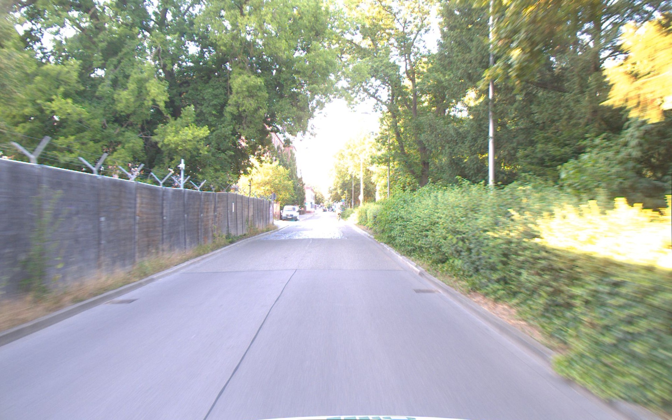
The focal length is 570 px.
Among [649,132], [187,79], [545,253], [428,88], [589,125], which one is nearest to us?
[545,253]

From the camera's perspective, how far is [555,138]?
49.0 feet

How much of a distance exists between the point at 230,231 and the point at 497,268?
18.1m

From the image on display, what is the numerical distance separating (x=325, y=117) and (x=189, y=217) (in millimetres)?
14100

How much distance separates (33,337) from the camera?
7.70 meters

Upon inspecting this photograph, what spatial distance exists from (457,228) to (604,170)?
134 inches

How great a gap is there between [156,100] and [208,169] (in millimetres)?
3560

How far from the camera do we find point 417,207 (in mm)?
16956

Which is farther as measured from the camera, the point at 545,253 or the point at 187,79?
the point at 187,79

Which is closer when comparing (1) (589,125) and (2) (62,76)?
(1) (589,125)

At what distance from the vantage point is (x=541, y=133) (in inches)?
605

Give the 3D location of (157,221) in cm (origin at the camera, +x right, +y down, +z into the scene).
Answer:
(-505, 39, 1548)

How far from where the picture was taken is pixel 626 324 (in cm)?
477

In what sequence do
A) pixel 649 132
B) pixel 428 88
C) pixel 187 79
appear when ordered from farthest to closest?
1. pixel 428 88
2. pixel 187 79
3. pixel 649 132

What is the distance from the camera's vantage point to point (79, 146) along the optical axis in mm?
20127

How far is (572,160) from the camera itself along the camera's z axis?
40.3 feet

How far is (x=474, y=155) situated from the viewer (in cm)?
1720

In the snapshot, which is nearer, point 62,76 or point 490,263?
point 490,263

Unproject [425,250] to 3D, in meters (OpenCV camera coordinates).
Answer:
(2.41, 1.19, 16.15)

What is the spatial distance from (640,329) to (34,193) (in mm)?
8445

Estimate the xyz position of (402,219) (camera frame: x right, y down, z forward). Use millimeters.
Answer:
(1998, 397, 18532)

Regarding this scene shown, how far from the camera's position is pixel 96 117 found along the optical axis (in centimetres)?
2122

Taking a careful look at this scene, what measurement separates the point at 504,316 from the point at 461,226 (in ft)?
11.3
